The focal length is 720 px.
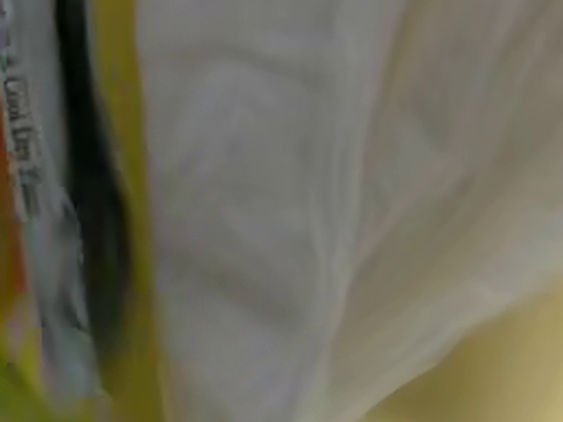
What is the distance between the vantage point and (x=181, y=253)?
4.22 inches

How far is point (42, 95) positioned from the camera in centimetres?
9.7

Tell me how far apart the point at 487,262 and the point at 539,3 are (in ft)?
0.119

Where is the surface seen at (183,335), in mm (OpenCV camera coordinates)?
(-15, 18, 104)

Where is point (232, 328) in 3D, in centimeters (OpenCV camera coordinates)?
(-0.8, 1.8, 10.7)

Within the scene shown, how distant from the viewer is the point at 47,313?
98 mm

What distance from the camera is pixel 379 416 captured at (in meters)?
0.103

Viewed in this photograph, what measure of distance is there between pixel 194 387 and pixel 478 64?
6.1cm

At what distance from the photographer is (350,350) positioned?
0.106 metres

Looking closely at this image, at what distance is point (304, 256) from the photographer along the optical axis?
108 mm

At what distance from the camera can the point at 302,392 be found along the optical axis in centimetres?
10.5

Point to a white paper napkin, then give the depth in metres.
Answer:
[438,132], 0.105 metres

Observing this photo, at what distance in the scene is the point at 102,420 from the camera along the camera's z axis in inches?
3.88

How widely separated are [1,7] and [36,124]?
0.053 ft

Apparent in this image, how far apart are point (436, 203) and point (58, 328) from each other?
2.24 inches
